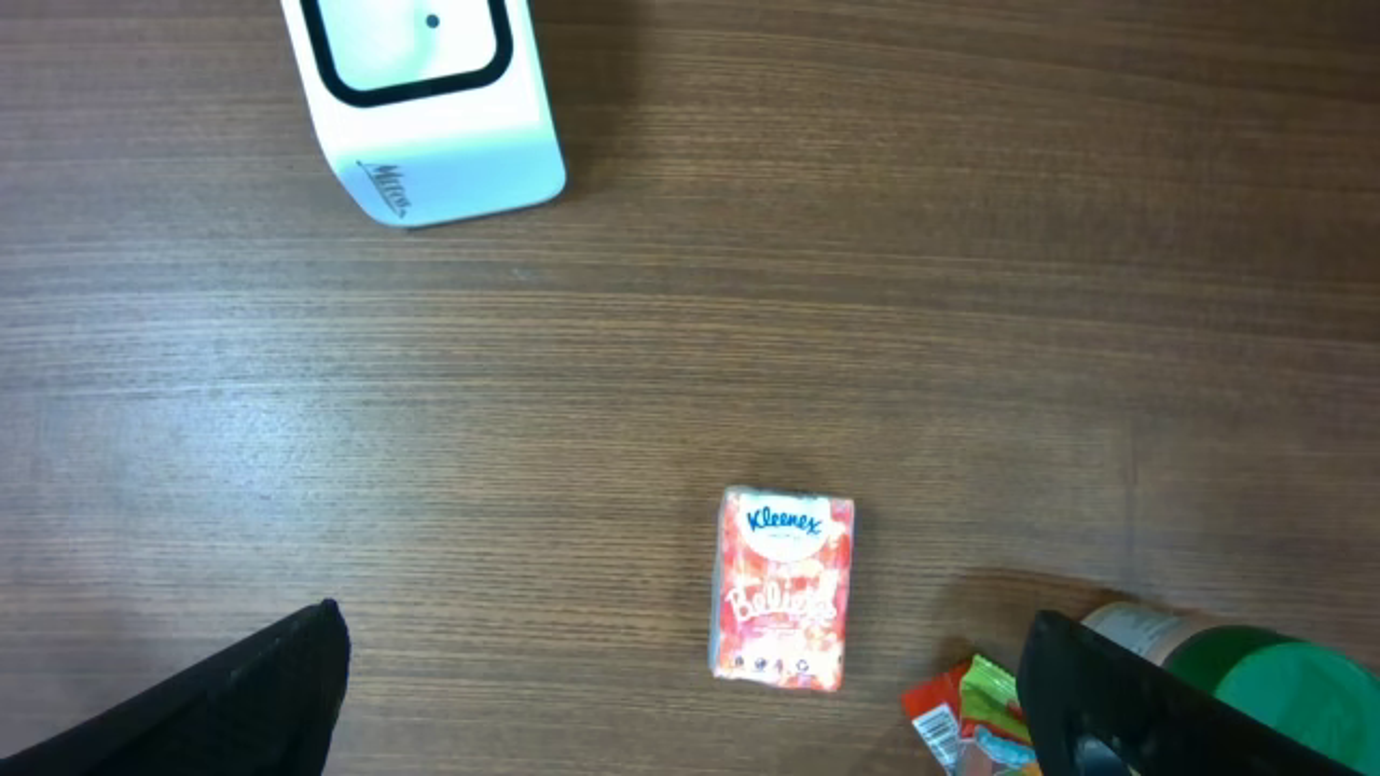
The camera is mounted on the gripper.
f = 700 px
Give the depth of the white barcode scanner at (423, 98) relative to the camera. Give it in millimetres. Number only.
262

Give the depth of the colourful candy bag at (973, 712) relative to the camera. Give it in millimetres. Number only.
283

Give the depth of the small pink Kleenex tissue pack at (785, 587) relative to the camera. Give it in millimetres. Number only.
269

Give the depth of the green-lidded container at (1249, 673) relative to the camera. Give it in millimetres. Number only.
216

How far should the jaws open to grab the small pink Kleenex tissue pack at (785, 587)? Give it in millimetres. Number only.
52

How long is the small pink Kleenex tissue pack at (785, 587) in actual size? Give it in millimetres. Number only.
73

